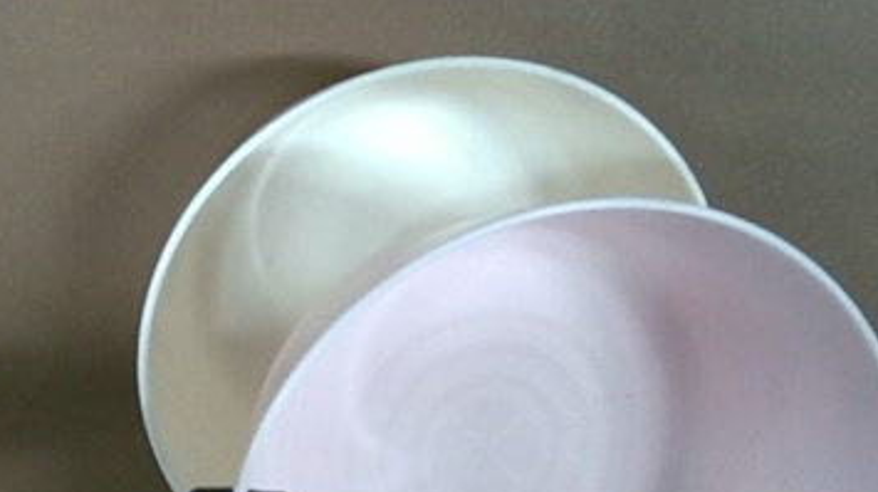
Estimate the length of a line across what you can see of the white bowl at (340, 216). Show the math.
Real span ~ 11.4 cm
Edge pixels: (139, 366), (606, 91)
Span in the image = sqrt((606 - 139)**2 + (366 - 91)**2) = 542 px
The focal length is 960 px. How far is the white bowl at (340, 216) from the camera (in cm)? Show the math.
Distance = focal length * real span / span in the image = 960 * 11.4 / 542 = 20.2 cm
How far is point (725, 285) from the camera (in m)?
0.17
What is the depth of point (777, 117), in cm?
22.7
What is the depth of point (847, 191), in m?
0.24
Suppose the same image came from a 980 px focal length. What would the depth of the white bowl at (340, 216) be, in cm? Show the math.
Distance = focal length * real span / span in the image = 980 * 11.4 / 542 = 20.6 cm
